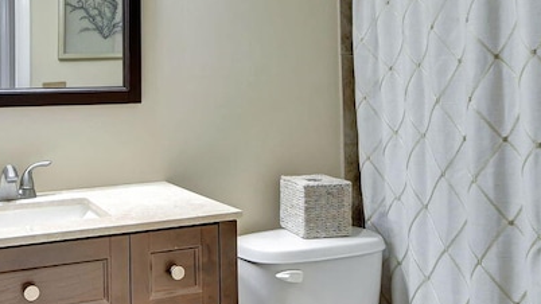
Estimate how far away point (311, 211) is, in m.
1.925
